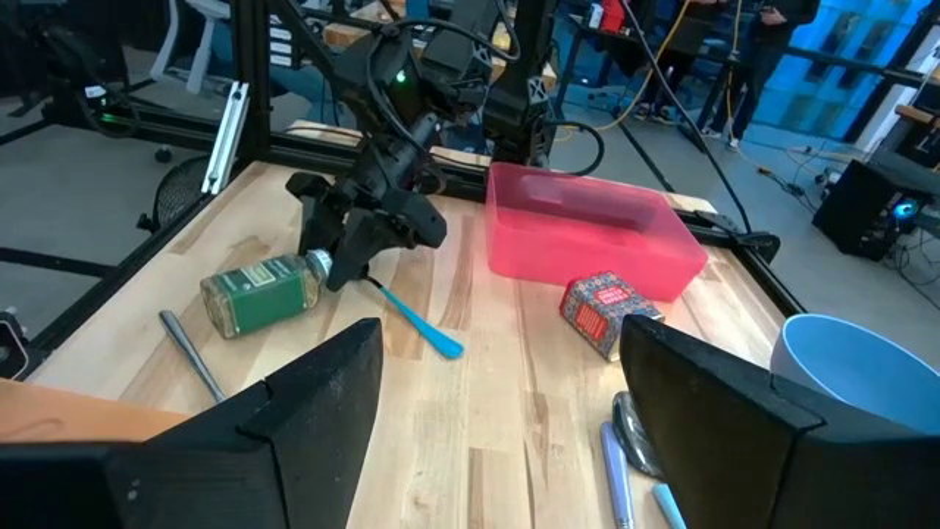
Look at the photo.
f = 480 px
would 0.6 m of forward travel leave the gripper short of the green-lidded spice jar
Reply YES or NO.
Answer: NO
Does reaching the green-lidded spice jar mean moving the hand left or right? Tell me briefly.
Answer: Easy: left.
